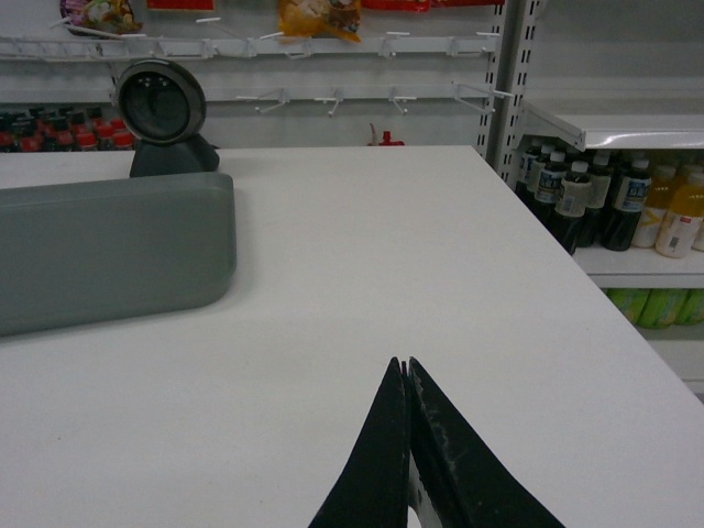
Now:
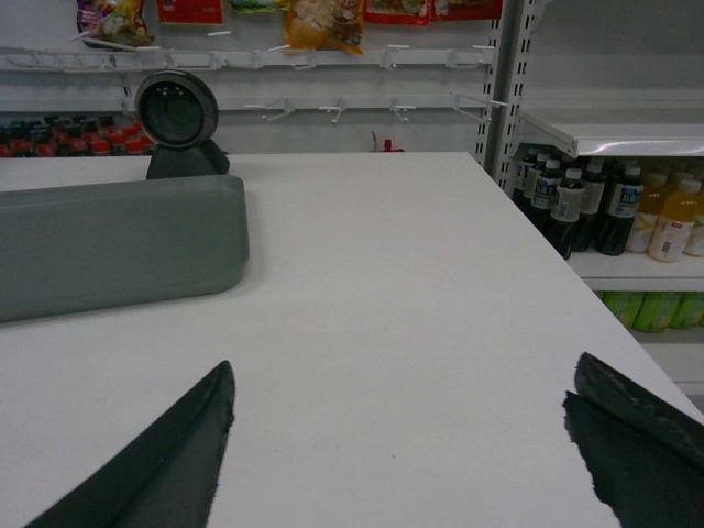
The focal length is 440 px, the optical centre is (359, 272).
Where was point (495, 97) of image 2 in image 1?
[498, 87]
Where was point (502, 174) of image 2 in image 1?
[504, 166]
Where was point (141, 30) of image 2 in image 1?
[128, 16]
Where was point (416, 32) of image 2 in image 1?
[416, 18]
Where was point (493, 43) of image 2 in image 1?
[496, 30]
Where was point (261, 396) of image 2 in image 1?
[248, 432]
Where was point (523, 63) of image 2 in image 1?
[527, 51]
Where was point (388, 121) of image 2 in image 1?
[387, 112]
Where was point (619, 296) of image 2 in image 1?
[624, 292]
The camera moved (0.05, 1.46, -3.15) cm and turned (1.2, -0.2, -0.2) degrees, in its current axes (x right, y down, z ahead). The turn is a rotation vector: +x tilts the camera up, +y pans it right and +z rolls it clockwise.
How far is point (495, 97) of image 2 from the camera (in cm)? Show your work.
Match in image 1: (498, 87)
Lens distortion: small
Without the rotation = (498, 87) rotated by (-1.2, 0.2, 0.2) degrees = (499, 98)
Disparity in x = 499 - 495 = 4 px, too small to triangulate
Depth ≈ 111.7 cm
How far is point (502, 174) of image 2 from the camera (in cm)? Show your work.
Match in image 1: (504, 166)
Lens distortion: small
Without the rotation = (504, 166) rotated by (-1.2, 0.2, 0.2) degrees = (505, 176)
Disparity in x = 505 - 502 = 3 px, too small to triangulate
Depth ≈ 119.6 cm
